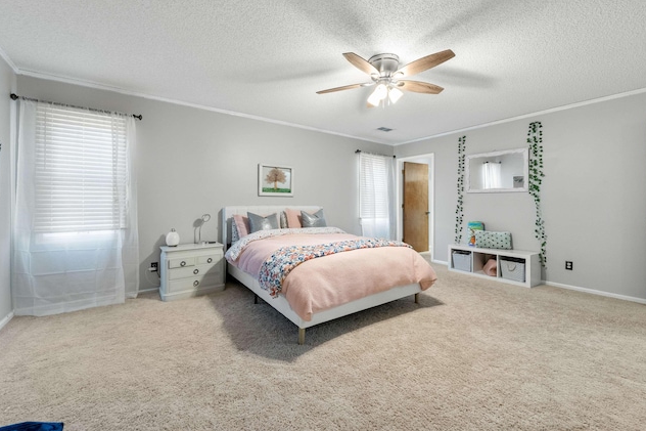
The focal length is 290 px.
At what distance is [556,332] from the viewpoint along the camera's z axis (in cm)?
250

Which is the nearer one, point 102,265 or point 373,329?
point 373,329

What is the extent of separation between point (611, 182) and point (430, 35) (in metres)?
3.13

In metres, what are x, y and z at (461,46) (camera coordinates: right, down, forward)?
(1.17, -1.42, 2.39)

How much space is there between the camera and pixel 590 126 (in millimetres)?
3613

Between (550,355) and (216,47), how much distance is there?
3610 mm

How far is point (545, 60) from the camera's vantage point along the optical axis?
2610mm

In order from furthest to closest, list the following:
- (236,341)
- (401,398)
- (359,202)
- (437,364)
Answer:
(359,202) > (236,341) > (437,364) > (401,398)

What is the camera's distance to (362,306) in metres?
2.69

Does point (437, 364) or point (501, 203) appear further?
point (501, 203)

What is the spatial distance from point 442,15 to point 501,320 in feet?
8.77

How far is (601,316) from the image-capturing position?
2823 mm

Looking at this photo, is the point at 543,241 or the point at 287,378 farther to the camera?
the point at 543,241

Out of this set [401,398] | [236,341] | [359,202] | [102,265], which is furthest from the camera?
[359,202]

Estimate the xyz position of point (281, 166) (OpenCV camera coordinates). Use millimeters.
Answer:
(-674, -795, 4624)

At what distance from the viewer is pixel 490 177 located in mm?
4626

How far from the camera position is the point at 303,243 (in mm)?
3240

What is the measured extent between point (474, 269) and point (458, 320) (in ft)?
6.92

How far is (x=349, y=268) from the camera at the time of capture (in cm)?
257

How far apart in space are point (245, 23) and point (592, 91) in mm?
3897

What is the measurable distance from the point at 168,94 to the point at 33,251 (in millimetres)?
2192

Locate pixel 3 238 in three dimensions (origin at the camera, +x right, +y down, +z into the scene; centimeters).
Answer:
(-293, 21, 263)

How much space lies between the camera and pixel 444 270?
482 cm
